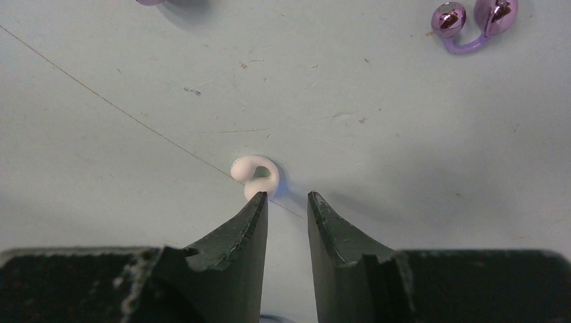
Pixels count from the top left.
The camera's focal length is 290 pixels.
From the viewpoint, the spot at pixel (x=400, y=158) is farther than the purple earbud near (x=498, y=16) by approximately 5.4 cm.
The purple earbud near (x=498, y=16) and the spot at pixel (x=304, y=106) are 8.4 cm apart.
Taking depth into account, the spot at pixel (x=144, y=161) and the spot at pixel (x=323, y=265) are 11.4 cm apart.
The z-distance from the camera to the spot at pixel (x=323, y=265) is 8.4 cm.
